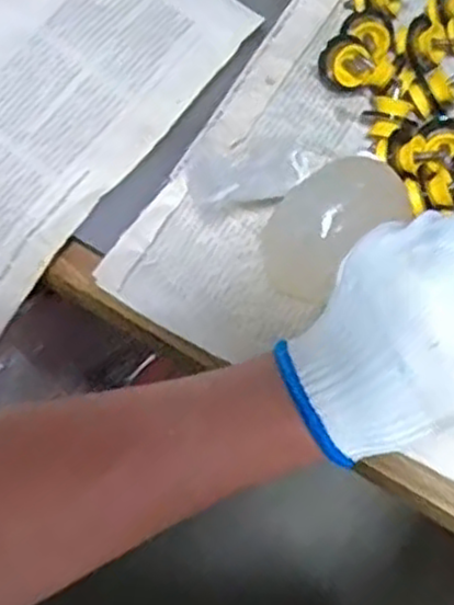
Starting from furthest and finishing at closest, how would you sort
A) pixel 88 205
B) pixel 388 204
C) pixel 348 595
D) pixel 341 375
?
pixel 348 595
pixel 88 205
pixel 388 204
pixel 341 375

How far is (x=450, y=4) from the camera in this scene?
0.47 metres

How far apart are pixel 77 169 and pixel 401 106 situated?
194 millimetres

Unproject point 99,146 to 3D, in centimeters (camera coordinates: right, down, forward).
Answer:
(-7.6, -9.3, 47.3)

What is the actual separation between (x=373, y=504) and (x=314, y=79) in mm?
610

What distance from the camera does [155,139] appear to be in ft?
1.54

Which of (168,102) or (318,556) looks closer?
(168,102)

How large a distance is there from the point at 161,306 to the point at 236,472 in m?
0.11

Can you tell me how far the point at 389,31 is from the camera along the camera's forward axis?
48.2cm

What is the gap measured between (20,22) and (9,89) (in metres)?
0.04

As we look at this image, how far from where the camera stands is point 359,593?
0.93m

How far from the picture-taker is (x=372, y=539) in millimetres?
942

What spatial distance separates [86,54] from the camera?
0.49 m

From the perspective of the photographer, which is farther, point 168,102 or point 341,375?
point 168,102

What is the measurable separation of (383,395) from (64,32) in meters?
0.31

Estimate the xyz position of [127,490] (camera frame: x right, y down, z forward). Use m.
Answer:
(-0.040, 0.077, 0.348)

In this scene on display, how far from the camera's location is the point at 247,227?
0.45 meters

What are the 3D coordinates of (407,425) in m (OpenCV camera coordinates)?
(0.079, 0.053, 0.351)

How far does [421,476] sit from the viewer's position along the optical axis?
0.41m

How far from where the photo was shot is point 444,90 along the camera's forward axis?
1.510 feet

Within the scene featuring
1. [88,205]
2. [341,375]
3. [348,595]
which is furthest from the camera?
[348,595]

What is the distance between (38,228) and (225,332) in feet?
0.41

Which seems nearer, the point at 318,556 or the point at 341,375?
the point at 341,375
